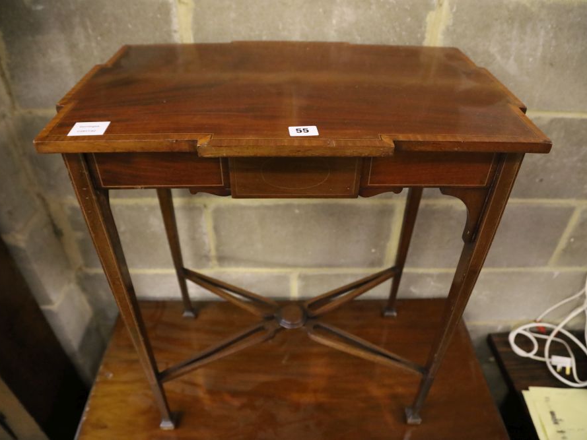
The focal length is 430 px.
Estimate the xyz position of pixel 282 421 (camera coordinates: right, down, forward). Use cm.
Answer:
(-3, 48, 102)

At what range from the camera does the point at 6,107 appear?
968 millimetres

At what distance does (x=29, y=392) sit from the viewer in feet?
3.53

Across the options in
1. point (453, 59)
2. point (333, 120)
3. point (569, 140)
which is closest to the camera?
point (333, 120)

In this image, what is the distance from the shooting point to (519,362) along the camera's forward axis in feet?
4.28

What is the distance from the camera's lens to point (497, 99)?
0.70m

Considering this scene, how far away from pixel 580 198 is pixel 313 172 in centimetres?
90

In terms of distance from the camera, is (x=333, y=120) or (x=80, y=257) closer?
(x=333, y=120)

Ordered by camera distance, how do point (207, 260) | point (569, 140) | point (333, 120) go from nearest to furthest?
point (333, 120) < point (569, 140) < point (207, 260)

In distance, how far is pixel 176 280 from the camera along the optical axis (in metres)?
1.30

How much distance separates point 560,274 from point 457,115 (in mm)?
918

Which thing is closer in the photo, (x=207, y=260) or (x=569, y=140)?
(x=569, y=140)

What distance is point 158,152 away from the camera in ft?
1.98

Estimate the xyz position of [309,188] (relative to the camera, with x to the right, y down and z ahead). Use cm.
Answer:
(2, -5, 64)

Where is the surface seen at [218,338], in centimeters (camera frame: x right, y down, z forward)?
(-21, 34, 122)

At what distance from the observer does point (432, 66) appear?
2.68 feet

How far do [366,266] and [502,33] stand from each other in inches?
26.8

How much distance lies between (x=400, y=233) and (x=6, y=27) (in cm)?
105

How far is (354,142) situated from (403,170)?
0.35ft

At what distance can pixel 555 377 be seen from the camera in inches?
49.5

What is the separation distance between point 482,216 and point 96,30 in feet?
2.83

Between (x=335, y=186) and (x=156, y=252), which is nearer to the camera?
(x=335, y=186)

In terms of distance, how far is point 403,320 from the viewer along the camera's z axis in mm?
1277
